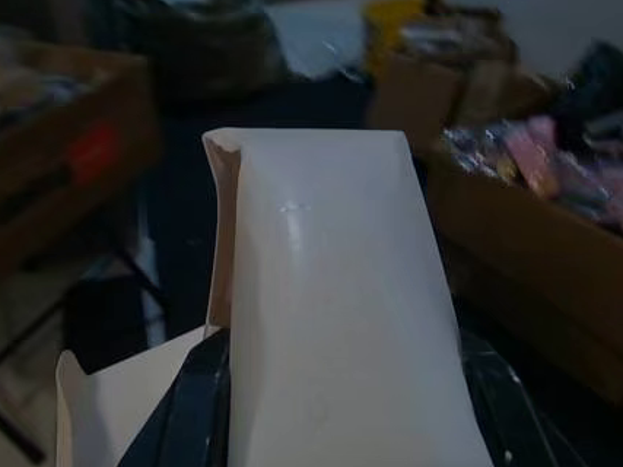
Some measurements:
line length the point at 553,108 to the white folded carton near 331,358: 1207 millimeters
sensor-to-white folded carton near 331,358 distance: 71 millimeters
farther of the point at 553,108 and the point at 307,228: The point at 553,108
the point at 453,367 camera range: 75 millimeters
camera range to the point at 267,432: 67 millimeters
